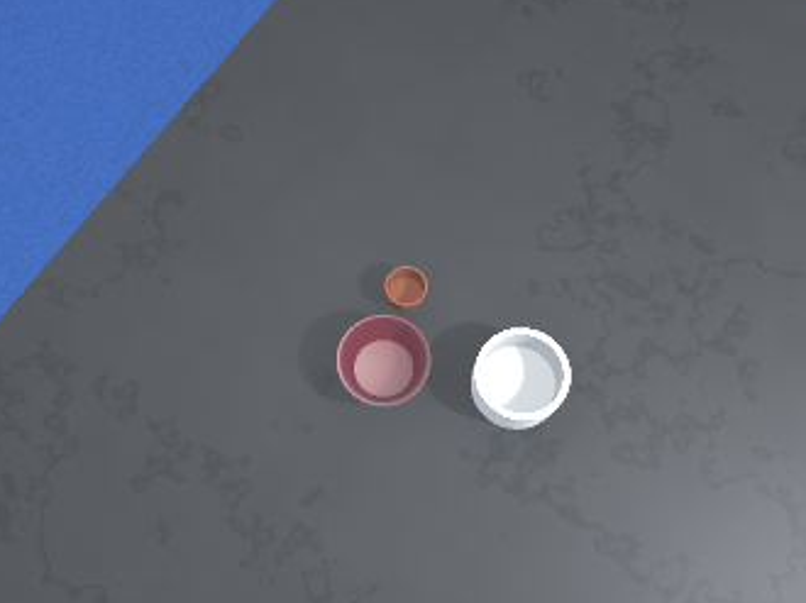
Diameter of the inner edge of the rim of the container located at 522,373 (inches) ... 2.3
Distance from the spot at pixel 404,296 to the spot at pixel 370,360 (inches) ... 2.2
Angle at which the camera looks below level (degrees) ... 71
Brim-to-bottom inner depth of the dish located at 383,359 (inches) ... 1.0
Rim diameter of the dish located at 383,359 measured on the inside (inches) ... 2.6
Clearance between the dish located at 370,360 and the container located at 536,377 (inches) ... 1.2
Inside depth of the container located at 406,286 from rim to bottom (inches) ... 0.6
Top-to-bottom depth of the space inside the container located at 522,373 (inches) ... 1.2
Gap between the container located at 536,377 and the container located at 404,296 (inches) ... 2.4
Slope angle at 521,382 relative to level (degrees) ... 0
